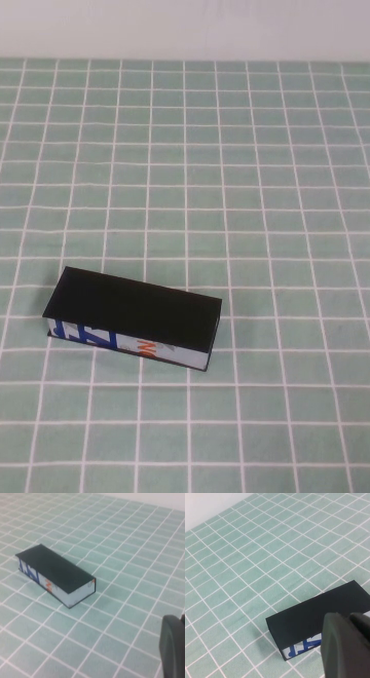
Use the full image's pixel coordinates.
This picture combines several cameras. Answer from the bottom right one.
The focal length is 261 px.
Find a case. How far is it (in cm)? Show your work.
Position in the image: (319, 610)
Edge pixels: (274, 640), (369, 596)
Apparent size = √((369 − 274)² + (640 − 596)²) = 105 px
Actual size ≈ 16.5 cm
Depth = focal length × actual size / apparent size = 261 × 16.5 / 105 = 41.0 cm
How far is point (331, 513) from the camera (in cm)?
64.3
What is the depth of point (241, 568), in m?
0.579
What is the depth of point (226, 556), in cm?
61.8
